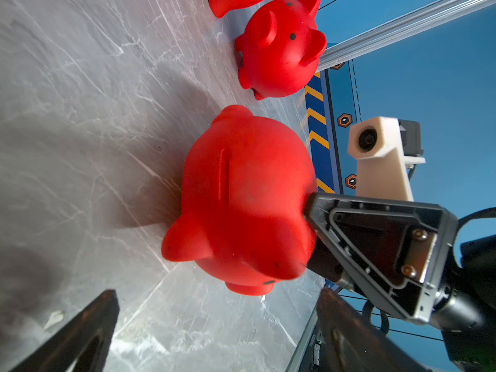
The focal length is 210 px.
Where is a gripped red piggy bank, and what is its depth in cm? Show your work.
Location: (241, 229)
Endpoints: (218, 278), (283, 125)
Size in the image = sqrt((283 - 218)^2 + (278 - 125)^2) = 166 px
Actual size: about 10.3 cm
Depth = focal length * actual size / size in the image = 210 * 10.3 / 166 = 13.0 cm
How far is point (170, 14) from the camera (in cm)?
19.1
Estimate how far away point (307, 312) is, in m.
0.45
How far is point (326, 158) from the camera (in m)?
0.74
